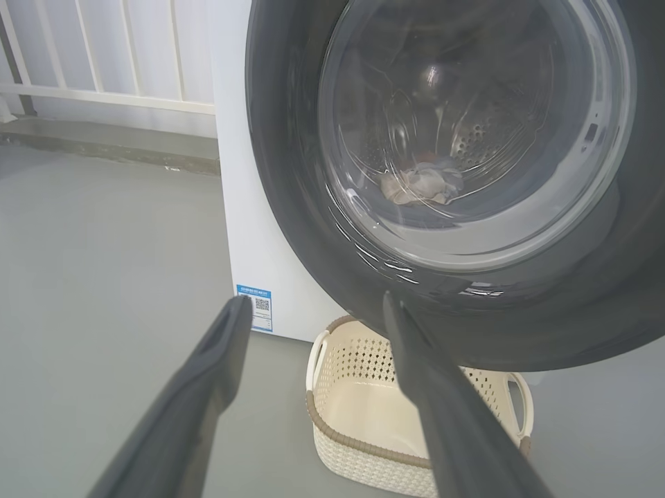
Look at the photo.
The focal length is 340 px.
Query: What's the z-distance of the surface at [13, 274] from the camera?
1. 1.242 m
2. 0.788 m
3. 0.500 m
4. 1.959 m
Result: 2.
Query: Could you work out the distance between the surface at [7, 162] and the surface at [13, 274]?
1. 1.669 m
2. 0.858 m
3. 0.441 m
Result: 2.
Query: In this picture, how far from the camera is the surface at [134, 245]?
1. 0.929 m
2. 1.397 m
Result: 1.
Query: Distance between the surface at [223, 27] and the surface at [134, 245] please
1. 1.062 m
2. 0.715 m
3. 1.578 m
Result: 2.
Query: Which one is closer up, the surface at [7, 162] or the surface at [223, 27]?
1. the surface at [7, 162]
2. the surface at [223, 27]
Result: 2.
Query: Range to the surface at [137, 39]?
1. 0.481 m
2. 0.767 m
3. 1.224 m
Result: 3.
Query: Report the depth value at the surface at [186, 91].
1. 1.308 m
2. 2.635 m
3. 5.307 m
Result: 1.
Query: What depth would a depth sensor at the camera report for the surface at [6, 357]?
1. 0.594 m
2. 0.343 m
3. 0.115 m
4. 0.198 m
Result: 1.
